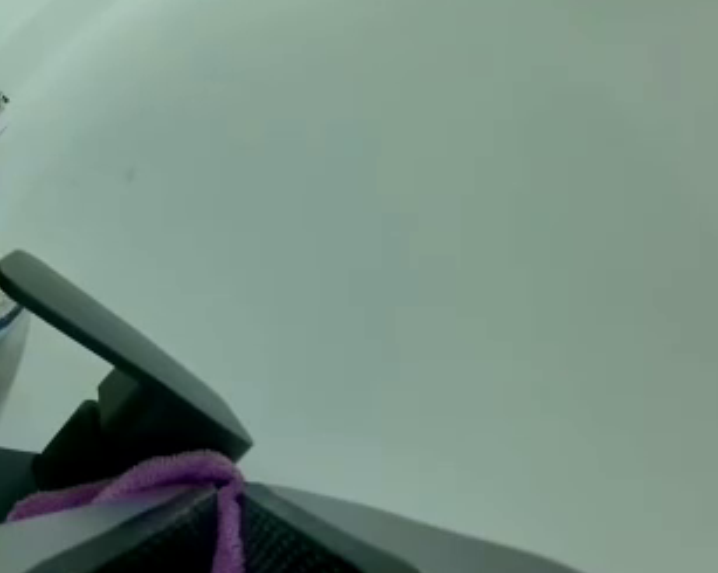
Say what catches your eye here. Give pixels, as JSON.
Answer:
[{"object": "black sink faucet", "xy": [120, 373]}]

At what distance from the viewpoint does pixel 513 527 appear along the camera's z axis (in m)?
0.118

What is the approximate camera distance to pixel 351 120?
0.241 meters

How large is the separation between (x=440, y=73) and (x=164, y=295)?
0.816ft

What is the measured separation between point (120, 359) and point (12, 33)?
202.5cm

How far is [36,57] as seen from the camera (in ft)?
3.078

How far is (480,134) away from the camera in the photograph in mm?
211

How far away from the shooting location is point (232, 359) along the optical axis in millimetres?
169

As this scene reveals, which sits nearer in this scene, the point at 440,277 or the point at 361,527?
the point at 361,527

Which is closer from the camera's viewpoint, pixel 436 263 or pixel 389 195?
pixel 436 263

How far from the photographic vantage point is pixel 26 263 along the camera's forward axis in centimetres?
6.9

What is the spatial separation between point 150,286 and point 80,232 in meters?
0.141

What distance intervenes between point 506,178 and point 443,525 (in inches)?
6.52

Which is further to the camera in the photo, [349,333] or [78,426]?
[349,333]

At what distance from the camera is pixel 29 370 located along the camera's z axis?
191mm

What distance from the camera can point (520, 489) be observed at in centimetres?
12.4

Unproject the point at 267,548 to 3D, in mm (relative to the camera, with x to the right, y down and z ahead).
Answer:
(-21, 74, 83)

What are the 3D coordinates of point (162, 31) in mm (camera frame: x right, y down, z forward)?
(-333, -503, 522)
